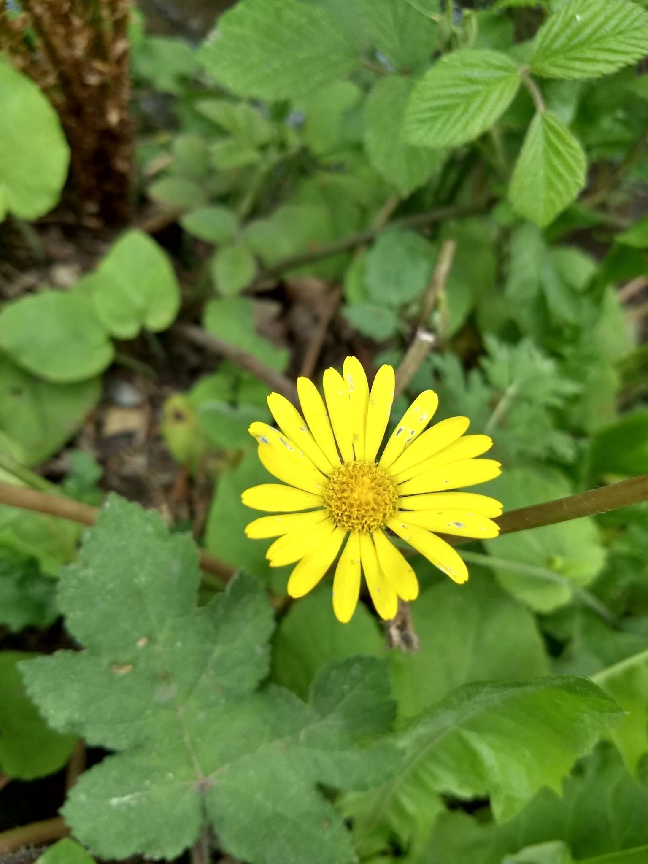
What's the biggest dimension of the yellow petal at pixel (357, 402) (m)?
0.021 metres
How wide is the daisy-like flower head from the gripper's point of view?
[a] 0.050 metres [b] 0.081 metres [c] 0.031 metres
[a]
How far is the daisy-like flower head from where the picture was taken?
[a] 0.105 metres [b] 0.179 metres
[b]
